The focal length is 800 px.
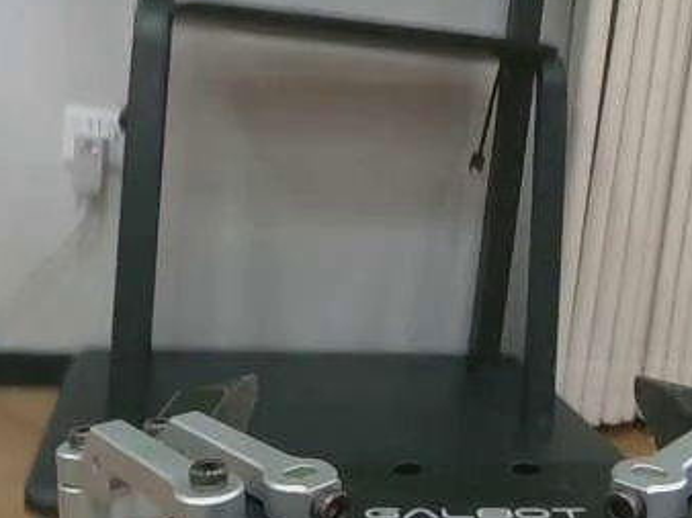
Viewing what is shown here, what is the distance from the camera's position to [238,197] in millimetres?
1258

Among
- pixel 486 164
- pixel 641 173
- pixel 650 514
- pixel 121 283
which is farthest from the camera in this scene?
pixel 486 164

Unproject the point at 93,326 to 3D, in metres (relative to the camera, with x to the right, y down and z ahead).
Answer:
(-0.388, 0.103, 1.277)

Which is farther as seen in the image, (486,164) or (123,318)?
(486,164)

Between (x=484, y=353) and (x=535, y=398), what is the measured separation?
0.214 metres

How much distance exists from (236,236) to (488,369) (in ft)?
1.475

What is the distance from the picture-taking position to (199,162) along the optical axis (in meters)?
1.239

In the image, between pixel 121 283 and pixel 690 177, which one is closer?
pixel 121 283

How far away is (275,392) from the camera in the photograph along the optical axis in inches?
44.13

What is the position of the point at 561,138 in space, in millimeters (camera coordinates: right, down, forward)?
(292, -163, 1054)

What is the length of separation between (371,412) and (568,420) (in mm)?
274

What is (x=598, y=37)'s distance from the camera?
115.1 cm

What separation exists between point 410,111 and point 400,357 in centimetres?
39.6

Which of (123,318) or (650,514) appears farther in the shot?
(123,318)

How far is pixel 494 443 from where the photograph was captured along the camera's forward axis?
1011 millimetres

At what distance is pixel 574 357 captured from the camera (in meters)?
1.238

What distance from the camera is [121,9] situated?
1169 millimetres

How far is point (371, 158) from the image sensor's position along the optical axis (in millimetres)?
1275

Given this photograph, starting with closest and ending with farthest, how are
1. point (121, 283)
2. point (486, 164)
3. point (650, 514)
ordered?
point (650, 514)
point (121, 283)
point (486, 164)

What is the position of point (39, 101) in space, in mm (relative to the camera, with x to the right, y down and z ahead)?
(-445, -231, 1192)

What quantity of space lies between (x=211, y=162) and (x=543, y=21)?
0.579 meters

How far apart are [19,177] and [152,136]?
1.198 feet

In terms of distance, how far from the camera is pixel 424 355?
1.327 metres
